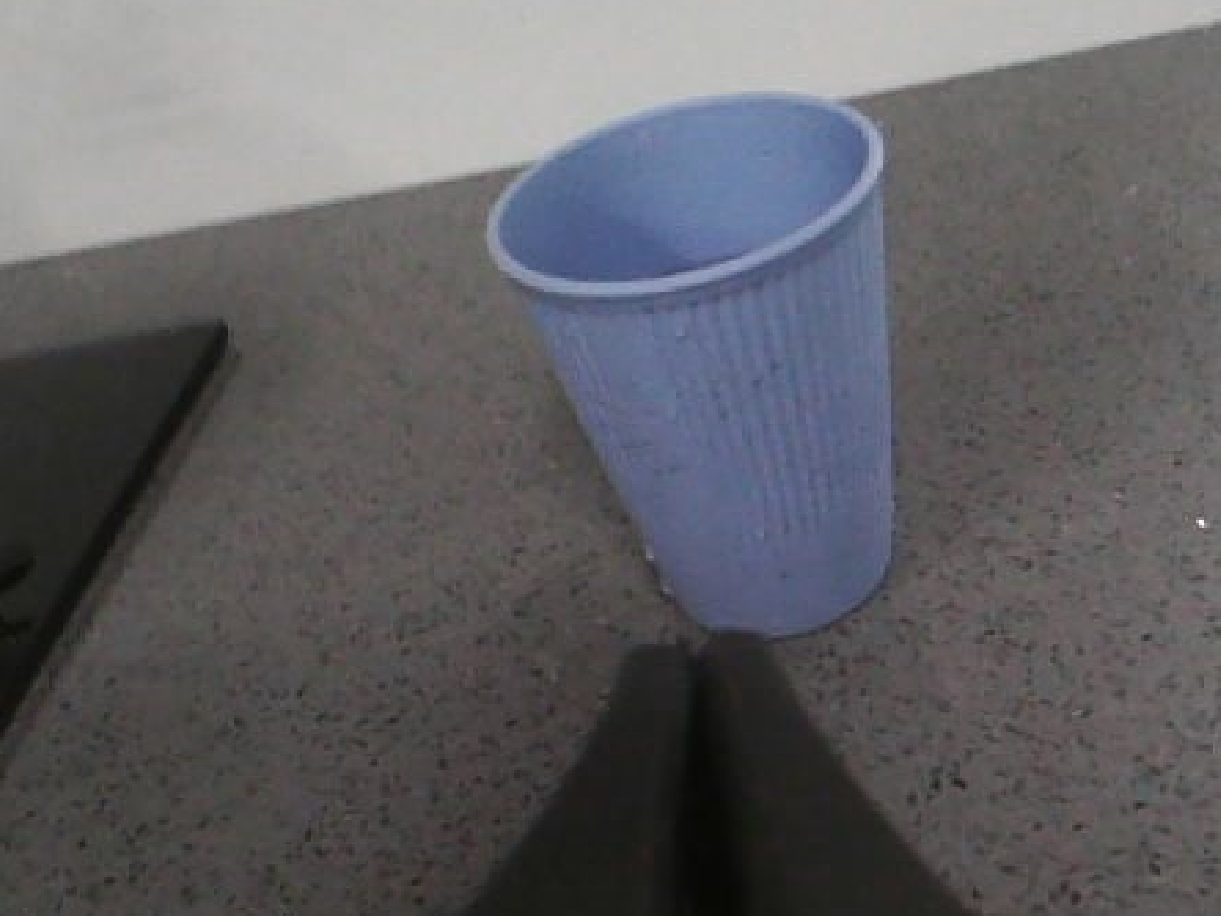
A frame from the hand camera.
I'm curious how wide the pale blue cup is. -> 6.9 centimeters
Give the true size of the pale blue cup along its longest axis. -> 11.8 centimeters
Range to the pale blue cup? -> 25.1 centimeters
